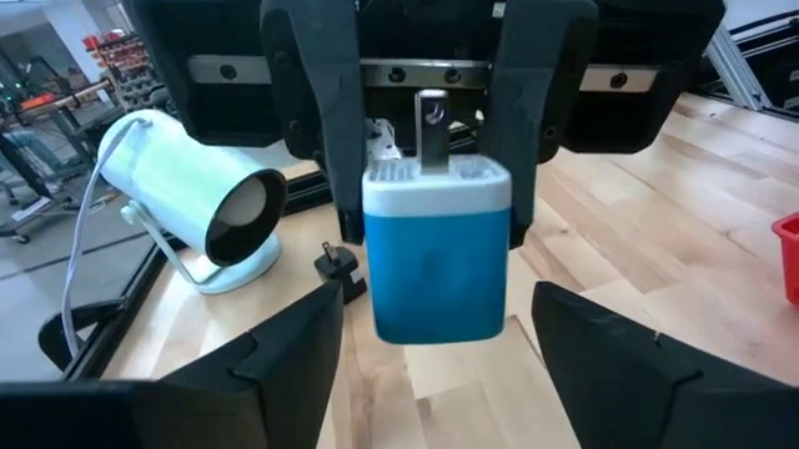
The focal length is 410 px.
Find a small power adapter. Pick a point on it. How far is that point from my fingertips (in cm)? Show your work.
Where the fingertips would meet: pixel (440, 299), depth: about 11.0 cm
Small power adapter: pixel (436, 255), depth: about 9.1 cm
Ahead = object depth - fingertip depth = 9.1 - 11.0 = -1.9 cm
Right of the fingertips: about -0.3 cm
Down from the fingertips: about -1.3 cm
Total distance = sqrt(ahead^2 + right^2 + down^2) = sqrt((-1.9)^2 + (-0.3)^2 + (-1.3)^2) = 2.3 cm
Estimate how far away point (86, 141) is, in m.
3.434
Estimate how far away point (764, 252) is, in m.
0.299
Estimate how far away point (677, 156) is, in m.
0.434
